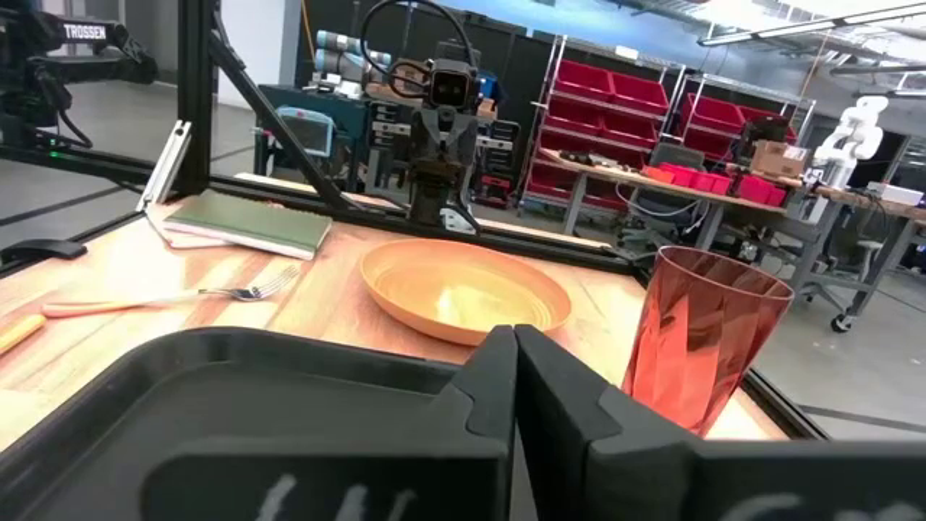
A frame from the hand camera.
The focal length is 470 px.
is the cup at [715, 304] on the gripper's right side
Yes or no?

Yes

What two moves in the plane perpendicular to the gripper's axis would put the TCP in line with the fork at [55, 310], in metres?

0.338 metres to the left / 0.111 metres down

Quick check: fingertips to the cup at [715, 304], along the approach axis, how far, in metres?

About 0.169 metres

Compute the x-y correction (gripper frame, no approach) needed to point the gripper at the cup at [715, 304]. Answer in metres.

0.146 metres to the right / 0.073 metres down

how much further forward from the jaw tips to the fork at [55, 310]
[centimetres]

About 23.5 centimetres

